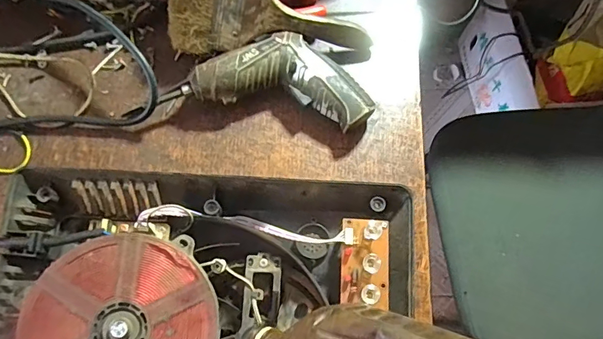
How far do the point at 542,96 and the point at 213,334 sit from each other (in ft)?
3.302

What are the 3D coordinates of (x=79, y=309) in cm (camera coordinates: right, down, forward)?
(-17.9, 11.4, 34.5)

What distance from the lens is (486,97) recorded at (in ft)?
4.080

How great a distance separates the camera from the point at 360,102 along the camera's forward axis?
42.4 cm

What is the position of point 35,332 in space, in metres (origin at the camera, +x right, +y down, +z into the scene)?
(-0.211, 0.129, 0.338)

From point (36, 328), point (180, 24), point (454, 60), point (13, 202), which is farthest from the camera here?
point (454, 60)

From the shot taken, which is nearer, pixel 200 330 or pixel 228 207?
pixel 200 330

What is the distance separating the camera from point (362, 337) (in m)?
0.253

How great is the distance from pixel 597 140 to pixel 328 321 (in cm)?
86.4

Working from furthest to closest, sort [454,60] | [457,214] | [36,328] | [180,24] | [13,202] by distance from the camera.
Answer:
[454,60] > [457,214] > [180,24] > [13,202] > [36,328]

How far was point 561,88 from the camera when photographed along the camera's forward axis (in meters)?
1.016

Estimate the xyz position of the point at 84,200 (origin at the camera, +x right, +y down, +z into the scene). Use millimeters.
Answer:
(-198, 28, 395)

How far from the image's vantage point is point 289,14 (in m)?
0.436

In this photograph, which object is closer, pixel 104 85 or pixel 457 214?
pixel 104 85

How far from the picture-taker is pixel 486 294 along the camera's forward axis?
2.501ft

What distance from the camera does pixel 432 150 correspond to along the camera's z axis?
2.782ft

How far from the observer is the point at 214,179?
0.386 m

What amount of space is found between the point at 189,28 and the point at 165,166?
13.6cm

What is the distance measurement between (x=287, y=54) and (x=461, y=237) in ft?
1.667

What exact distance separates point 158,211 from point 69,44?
23.3 centimetres

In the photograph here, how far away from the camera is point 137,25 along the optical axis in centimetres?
47.7

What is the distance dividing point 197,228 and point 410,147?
225 millimetres
